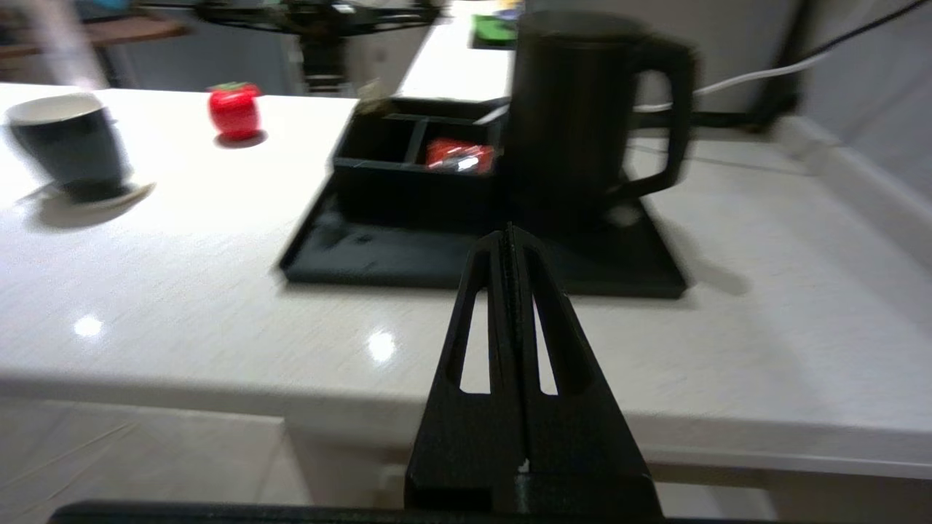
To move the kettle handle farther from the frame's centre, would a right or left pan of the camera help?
Left
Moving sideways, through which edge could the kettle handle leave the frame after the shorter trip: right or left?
Right
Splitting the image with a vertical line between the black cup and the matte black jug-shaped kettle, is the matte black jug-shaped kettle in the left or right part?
Right
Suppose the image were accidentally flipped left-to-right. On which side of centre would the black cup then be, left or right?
Right
